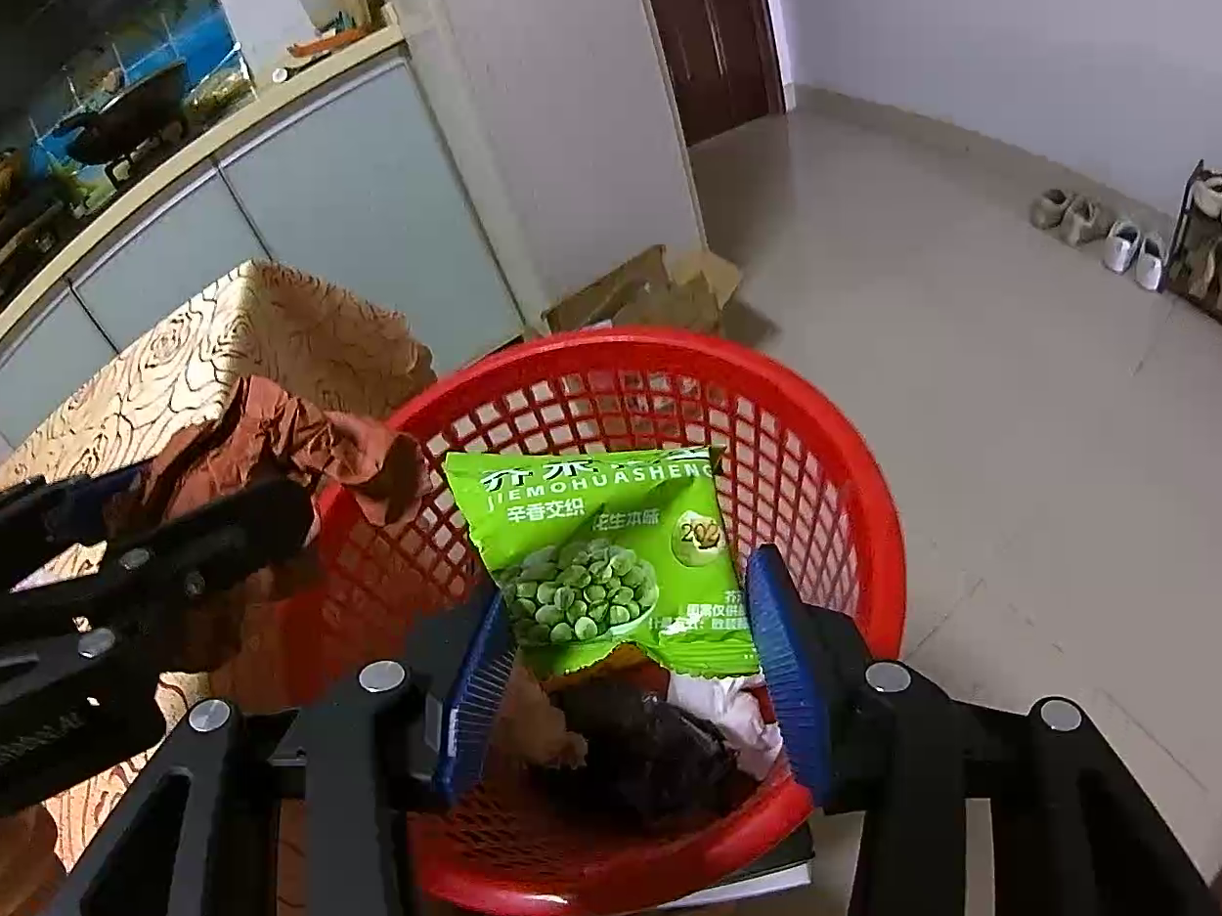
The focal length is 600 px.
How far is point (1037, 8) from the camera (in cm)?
102.5
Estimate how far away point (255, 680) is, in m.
0.185
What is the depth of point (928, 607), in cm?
75.3
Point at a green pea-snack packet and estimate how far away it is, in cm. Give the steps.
Pixel: (605, 553)
Edges: (598, 454), (603, 658)
Size in pixels = √((603 − 598)² + (658 − 454)²) = 204 px
Physical size ≈ 3.9 cm
Distance from the camera = focal length × physical size ÷ size in pixels = 600 × 3.9 ÷ 204 = 11.5 cm
